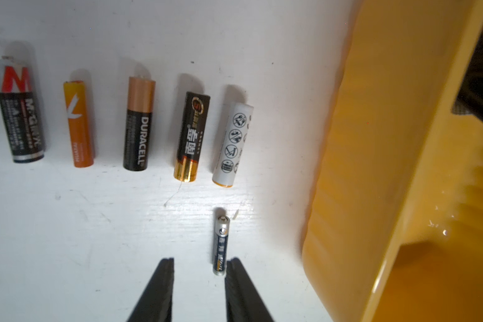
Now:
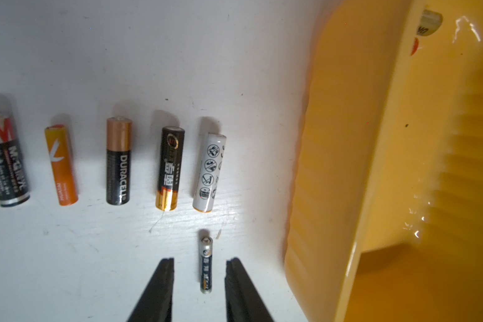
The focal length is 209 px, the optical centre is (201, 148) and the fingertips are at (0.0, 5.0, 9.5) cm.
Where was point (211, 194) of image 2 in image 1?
[233, 167]
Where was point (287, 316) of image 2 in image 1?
[299, 308]
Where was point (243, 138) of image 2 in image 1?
[270, 112]
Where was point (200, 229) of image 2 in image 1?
[217, 207]
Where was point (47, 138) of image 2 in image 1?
[65, 92]
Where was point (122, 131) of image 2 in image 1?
[145, 90]
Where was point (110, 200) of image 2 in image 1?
[127, 165]
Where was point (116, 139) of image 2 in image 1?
[138, 98]
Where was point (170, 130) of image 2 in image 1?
[196, 94]
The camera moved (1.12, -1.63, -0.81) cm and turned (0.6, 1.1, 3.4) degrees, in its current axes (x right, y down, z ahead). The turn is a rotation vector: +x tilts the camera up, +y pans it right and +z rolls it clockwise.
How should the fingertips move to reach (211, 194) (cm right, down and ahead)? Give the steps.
Match in image 1: (233, 167)
Lens distortion: small, but non-square pixels can throw off triangulation
Depth by eye: about 13.4 cm
Right of the camera: about 0.6 cm
Down from the camera: about 2.7 cm
Offset = (right, down, depth) - fingertips = (0.6, 2.7, 13.4) - (0.0, 5.0, 9.5) = (0.6, -2.3, 3.9) cm
Between the fingers? no
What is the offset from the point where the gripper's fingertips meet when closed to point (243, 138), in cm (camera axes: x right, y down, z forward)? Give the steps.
Match in image 1: (270, 112)
Lens distortion: small
Corrected for the turn = (270, 112) rotated by (-0.6, -1.1, -3.4) degrees = (263, 111)
Disparity in y = 111 - 138 = -27 px
Pixels from centre = 111 - 148 = -37 px
Depth = (focal length * move down - pixels from centre * move ahead) / disparity = (209 * (-1.63) - (-37) * (-0.81)) / (-27) = (-340.67 - 29.97) / (-27) = -370.64 / (-27) = 13.7 cm
Right of the camera = (x - centre x) * depth / focal length = (243 - 201) * 13.7 / 209 = 2.8 cm
Down from the camera = (y - centre y) * depth / focal length = (138 - 148) * 13.7 / 209 = -0.7 cm
Offset = (right, down, depth) - fingertips = (2.8, -0.7, 13.7) - (0.0, 5.0, 9.5) = (2.8, -5.7, 4.2) cm
Between the fingers? no
